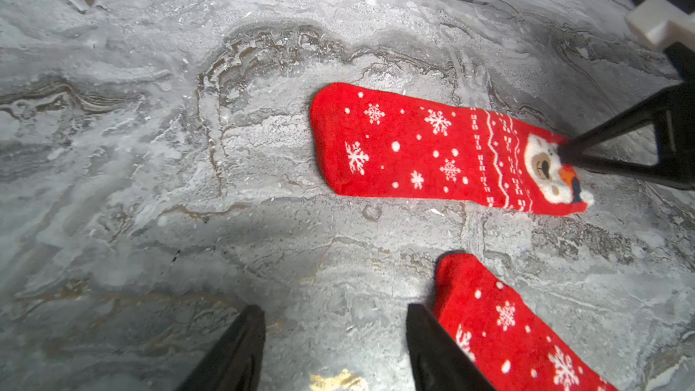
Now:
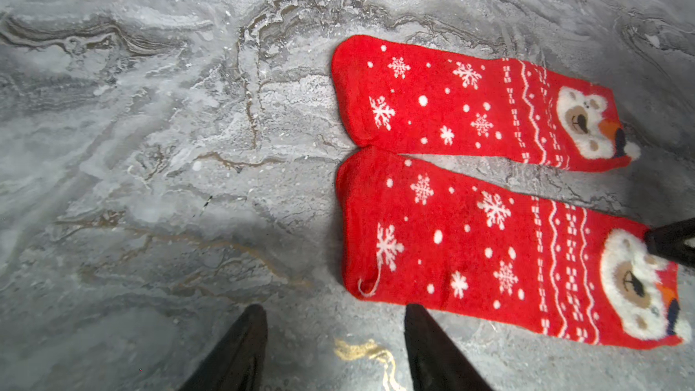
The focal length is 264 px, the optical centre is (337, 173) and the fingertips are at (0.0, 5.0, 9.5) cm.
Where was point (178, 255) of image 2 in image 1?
[148, 315]
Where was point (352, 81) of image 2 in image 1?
[329, 127]
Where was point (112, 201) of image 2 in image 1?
[74, 270]
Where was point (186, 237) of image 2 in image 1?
[155, 295]
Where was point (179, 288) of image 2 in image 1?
[152, 348]
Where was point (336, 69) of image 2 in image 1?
[314, 115]
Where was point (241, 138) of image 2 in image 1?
[206, 187]
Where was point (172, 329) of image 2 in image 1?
out of view
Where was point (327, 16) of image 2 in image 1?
[286, 55]
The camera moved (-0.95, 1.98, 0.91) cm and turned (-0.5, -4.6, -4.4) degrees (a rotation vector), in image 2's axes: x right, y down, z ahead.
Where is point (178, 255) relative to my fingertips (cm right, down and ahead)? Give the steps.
Match in image 1: (148, 315)
Lens distortion: small, but non-square pixels can throw off triangulation
Depth by eye ≈ 12.7 cm
Right of the camera ≈ -7.7 cm
Down from the camera ≈ 3.7 cm
From the fingertips = (right, down, depth) - fingertips = (-7.7, 3.7, 12.7) - (0.0, 5.0, 9.5) = (-7.7, -1.3, 3.2) cm
Between the fingers? no
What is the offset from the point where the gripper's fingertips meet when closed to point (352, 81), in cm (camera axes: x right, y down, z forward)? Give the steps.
Match in image 1: (329, 127)
Lens distortion: small, but non-square pixels can throw off triangulation
Depth by eye ≈ 17.4 cm
Right of the camera ≈ 1.0 cm
Down from the camera ≈ -5.7 cm
From the fingertips = (right, down, depth) - fingertips = (1.0, -5.7, 17.4) - (0.0, 5.0, 9.5) = (1.0, -10.7, 7.9) cm
Between the fingers? no
